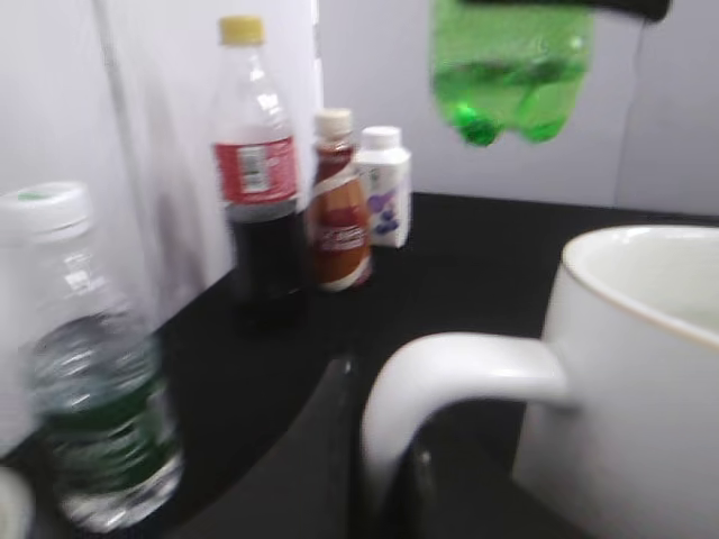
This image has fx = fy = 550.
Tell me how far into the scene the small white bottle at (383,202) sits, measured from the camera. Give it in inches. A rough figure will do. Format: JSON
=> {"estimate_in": 21}
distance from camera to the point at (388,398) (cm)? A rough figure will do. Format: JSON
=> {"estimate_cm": 8}
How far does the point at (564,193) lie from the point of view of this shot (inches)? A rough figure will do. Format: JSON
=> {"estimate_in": 26}
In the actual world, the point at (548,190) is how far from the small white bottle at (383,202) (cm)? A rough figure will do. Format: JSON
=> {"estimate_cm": 24}
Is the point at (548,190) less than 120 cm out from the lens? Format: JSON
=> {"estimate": true}
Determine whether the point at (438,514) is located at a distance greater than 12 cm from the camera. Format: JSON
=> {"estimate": false}
